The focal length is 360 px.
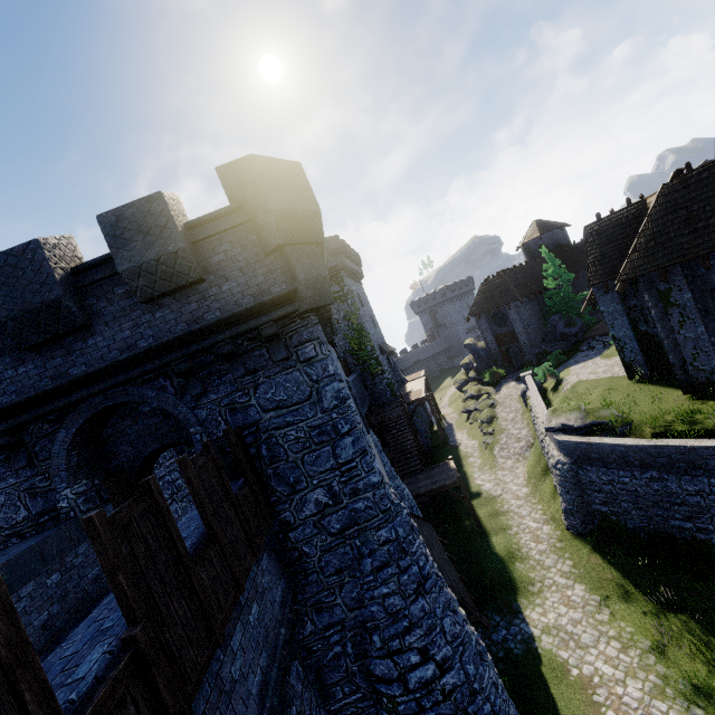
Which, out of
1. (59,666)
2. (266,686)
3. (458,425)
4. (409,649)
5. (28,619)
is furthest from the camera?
(458,425)

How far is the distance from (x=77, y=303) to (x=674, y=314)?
20873 millimetres

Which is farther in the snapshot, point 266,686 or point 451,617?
point 451,617

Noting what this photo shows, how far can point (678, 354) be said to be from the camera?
623 inches

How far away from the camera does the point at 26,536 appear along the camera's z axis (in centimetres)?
784

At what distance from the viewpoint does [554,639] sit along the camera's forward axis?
13094 mm

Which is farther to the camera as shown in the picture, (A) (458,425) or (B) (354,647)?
(A) (458,425)

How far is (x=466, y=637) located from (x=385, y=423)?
19772 mm

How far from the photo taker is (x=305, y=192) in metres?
7.80

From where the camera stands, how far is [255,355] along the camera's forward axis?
8047 millimetres

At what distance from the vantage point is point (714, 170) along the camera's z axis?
14055 mm

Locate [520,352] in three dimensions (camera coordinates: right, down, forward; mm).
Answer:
(17307, -535, 38062)

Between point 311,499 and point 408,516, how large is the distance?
8.09ft

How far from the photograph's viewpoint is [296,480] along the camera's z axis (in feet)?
26.6

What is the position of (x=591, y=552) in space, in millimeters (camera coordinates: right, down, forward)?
(10235, 8525, 15633)

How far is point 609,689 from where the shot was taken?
11.0m

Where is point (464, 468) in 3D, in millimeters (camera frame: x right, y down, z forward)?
(8515, 8871, 28531)

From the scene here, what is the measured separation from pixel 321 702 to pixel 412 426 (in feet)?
69.4

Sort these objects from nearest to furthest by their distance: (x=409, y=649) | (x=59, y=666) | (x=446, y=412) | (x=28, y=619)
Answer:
(x=59, y=666) → (x=28, y=619) → (x=409, y=649) → (x=446, y=412)

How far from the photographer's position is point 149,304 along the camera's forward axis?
7465mm

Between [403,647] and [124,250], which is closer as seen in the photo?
[124,250]

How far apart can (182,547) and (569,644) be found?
49.5 ft

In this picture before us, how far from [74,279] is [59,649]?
6.56 m
